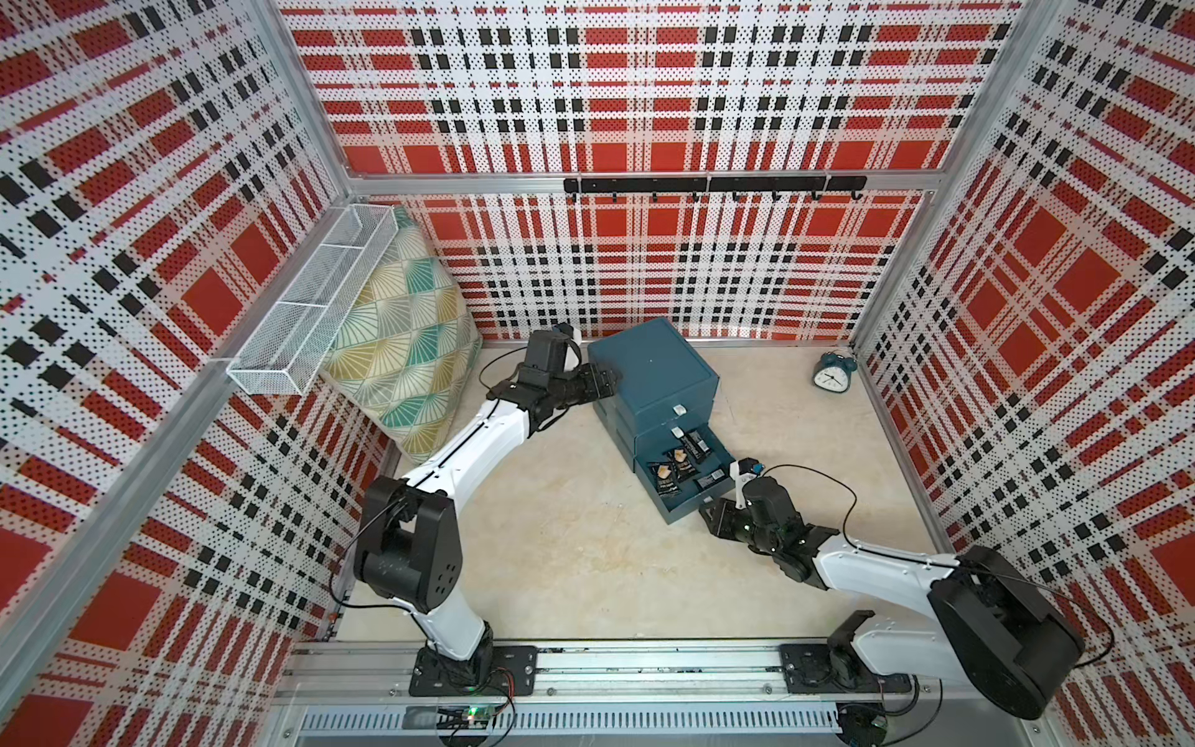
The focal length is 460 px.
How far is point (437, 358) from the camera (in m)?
0.94
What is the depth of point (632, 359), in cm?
90.5
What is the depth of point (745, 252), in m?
1.09
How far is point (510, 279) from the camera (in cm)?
114.5
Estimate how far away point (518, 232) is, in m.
1.03
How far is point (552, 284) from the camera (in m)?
1.16
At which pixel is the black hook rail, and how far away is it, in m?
(776, 185), 0.903 m
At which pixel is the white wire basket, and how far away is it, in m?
(291, 344), 0.708 m
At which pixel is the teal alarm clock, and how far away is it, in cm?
(834, 371), 109.3 cm
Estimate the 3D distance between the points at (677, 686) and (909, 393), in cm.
82.1
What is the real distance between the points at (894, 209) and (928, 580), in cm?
82.0
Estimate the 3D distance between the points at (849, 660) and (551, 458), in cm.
65.6
